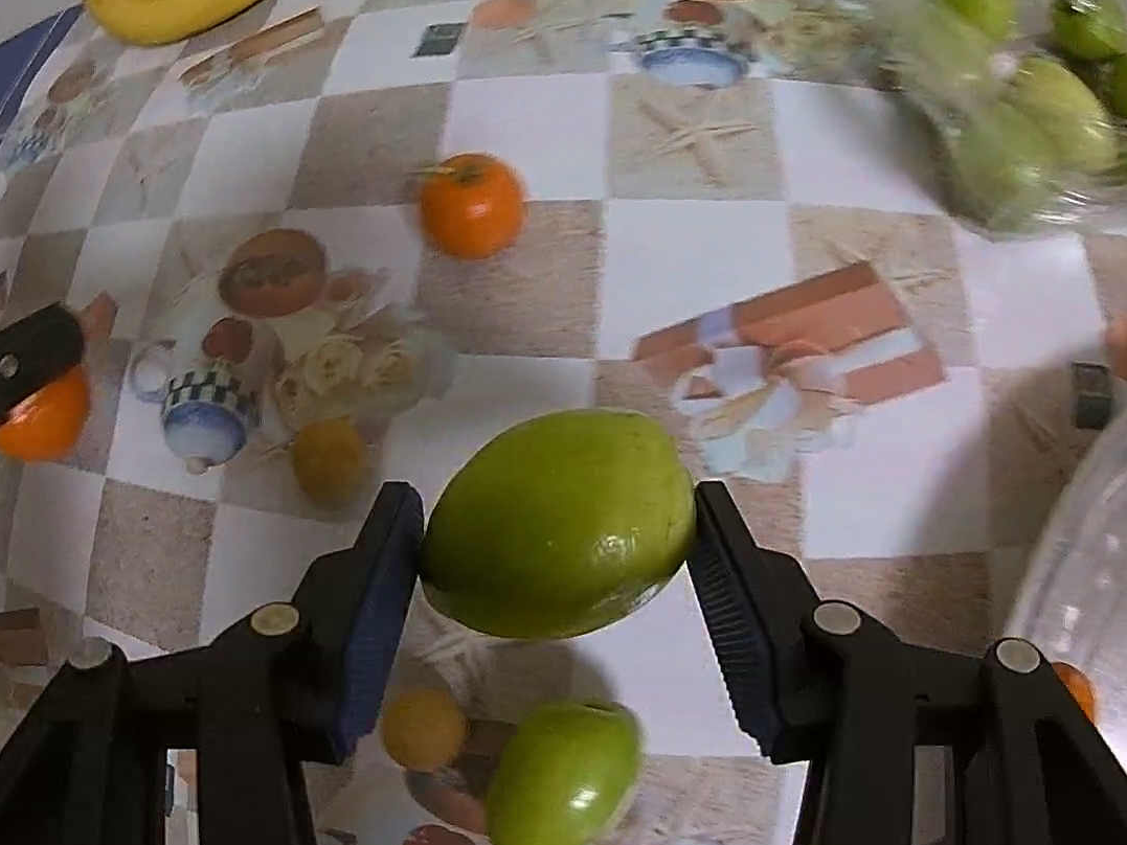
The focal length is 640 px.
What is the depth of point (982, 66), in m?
0.186
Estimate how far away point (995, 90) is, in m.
0.182
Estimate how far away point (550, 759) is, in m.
0.132
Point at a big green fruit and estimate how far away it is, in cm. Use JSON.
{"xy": [570, 518], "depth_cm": 9.6}
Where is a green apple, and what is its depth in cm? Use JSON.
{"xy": [564, 777], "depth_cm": 12.9}
